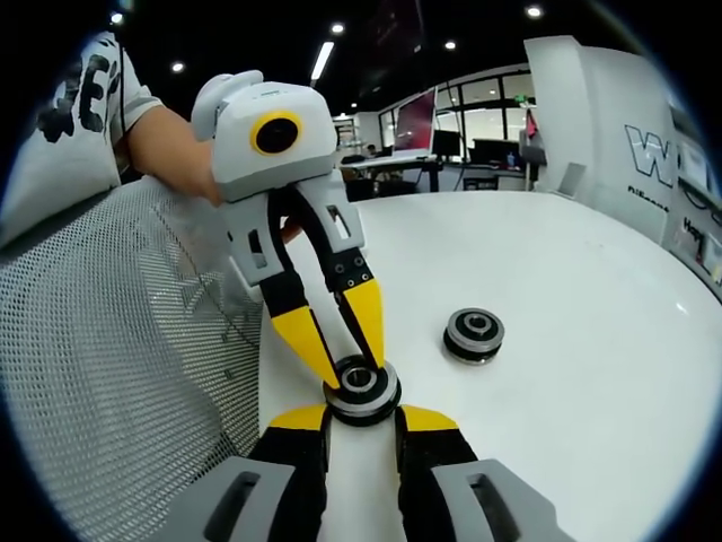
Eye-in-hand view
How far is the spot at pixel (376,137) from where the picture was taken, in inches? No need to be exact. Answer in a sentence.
In this image, the depth of the spot at pixel (376,137) is roughly 174 inches.
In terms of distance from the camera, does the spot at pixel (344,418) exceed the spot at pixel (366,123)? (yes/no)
no
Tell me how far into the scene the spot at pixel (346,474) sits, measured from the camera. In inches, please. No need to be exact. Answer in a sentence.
Seen from the camera, the spot at pixel (346,474) lies at a depth of 4 inches.
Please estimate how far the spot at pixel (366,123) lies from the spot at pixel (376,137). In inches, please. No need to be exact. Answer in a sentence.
The segment joining the spot at pixel (366,123) and the spot at pixel (376,137) has a length of 16 inches.
